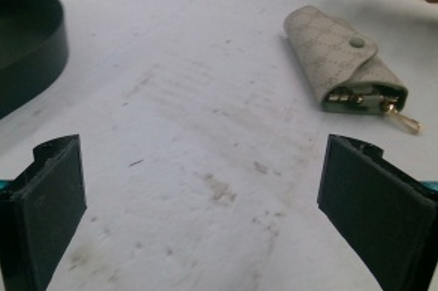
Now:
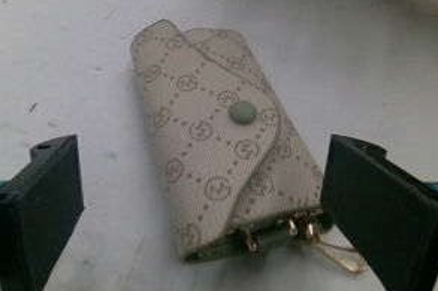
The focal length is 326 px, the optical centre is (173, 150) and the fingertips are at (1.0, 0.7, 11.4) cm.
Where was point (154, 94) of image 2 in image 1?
[305, 35]
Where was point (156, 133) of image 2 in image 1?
[307, 50]
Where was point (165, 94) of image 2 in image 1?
[312, 35]
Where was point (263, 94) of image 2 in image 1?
[367, 39]
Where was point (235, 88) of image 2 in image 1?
[352, 34]
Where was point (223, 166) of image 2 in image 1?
[348, 58]
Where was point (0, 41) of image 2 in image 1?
[203, 12]
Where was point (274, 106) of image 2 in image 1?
[373, 43]
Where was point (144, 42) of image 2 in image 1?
[296, 16]
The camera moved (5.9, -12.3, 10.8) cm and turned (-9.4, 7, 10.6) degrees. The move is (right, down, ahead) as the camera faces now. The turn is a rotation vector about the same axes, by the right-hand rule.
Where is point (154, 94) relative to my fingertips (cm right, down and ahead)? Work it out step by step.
Same point in image 1: (305, 35)
Lens distortion: small
Without the rotation = (305, 35) rotated by (9.4, -7, -10.6) degrees = (240, -44)
Parallax in y = -44 - 94 = -138 px
Pixels from centre = -44 - 150 = -194 px
Depth = (focal length * move down - pixels from centre * move ahead) / parallax = (326 * (-12.3) - (-194) * 10.8) / (-138) = (-4009.8 - (-2095.2)) / (-138) = -1914.6 / (-138) = 13.9 cm
Right of the camera = (x - centre x) * depth / focal length = (154 - 173) * 13.9 / 326 = -0.8 cm
Down from the camera = (y - centre y) * depth / focal length = (94 - 150) * 13.9 / 326 = -2.4 cm
From the fingertips = (right, down, depth) - fingertips = (-0.8, -2.4, 13.9) - (1.0, 0.7, 11.4) = (-1.8, -3.1, 2.5) cm
Is that point where the fingertips would close? no
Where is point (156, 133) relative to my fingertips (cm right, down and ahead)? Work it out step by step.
Same point in image 1: (307, 50)
Lens distortion: small
Without the rotation = (307, 50) rotated by (9.4, -7, -10.6) degrees = (244, -27)
Parallax in y = -27 - 133 = -160 px
Pixels from centre = -27 - 150 = -177 px
Depth = (focal length * move down - pixels from centre * move ahead) / parallax = (326 * (-12.3) - (-177) * 10.8) / (-160) = (-4009.8 - (-1911.6)) / (-160) = -2098.2 / (-160) = 13.1 cm
Right of the camera = (x - centre x) * depth / focal length = (156 - 173) * 13.1 / 326 = -0.7 cm
Down from the camera = (y - centre y) * depth / focal length = (133 - 150) * 13.1 / 326 = -0.7 cm
From the fingertips = (right, down, depth) - fingertips = (-0.7, -0.7, 13.1) - (1.0, 0.7, 11.4) = (-1.7, -1.4, 1.7) cm
Is that point where the fingertips would close? no
